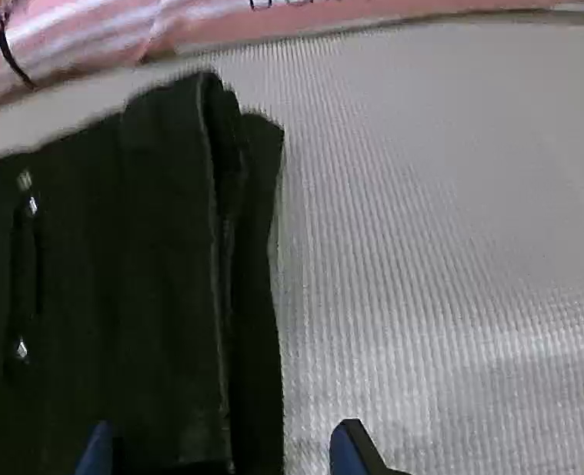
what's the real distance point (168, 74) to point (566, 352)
about 295 mm
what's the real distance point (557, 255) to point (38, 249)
about 215 mm
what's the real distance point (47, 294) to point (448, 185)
about 176 mm
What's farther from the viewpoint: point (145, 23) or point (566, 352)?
point (145, 23)
